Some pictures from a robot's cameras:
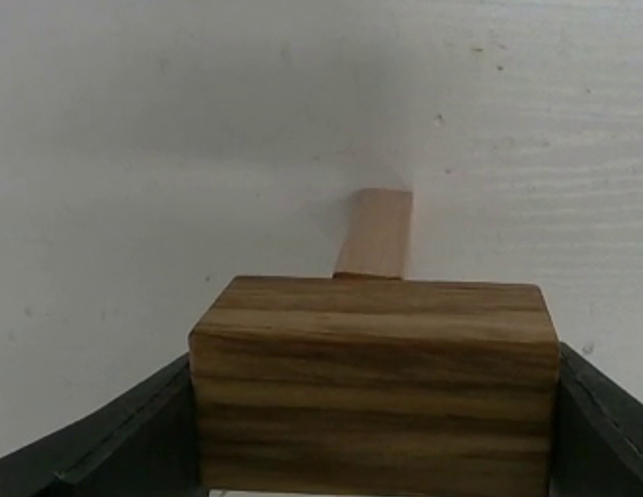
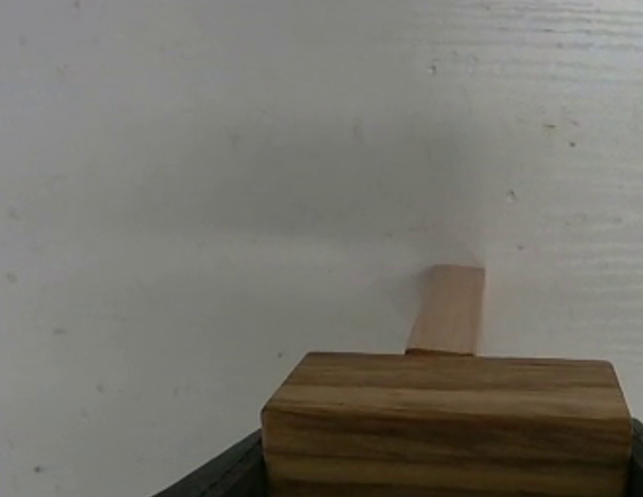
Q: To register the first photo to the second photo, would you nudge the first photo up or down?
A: Down
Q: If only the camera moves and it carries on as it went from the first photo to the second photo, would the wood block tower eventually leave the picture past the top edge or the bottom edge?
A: The bottom edge
